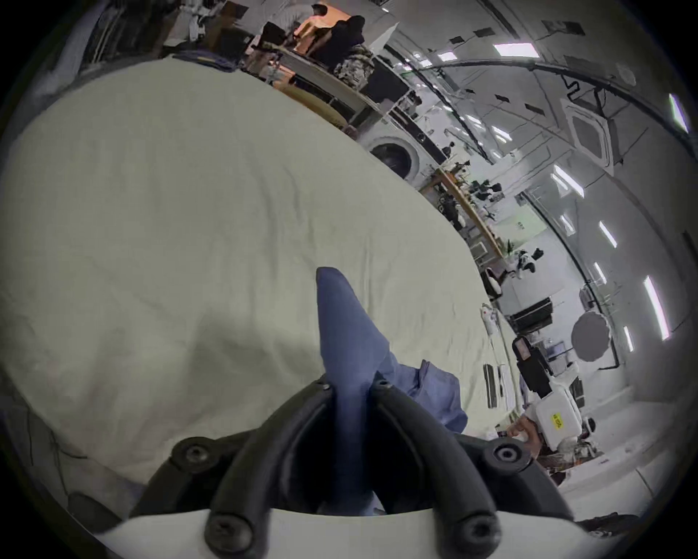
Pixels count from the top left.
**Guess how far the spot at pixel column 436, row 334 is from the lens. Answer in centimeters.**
47.2 centimeters.

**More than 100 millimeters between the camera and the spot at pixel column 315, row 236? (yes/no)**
Yes.

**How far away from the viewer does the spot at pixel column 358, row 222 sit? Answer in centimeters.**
46.5 centimeters.

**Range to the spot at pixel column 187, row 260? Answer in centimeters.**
18.5 centimeters.

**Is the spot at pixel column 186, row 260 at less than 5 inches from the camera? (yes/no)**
No.

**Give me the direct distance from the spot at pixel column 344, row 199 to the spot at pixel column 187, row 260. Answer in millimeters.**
376 millimeters.

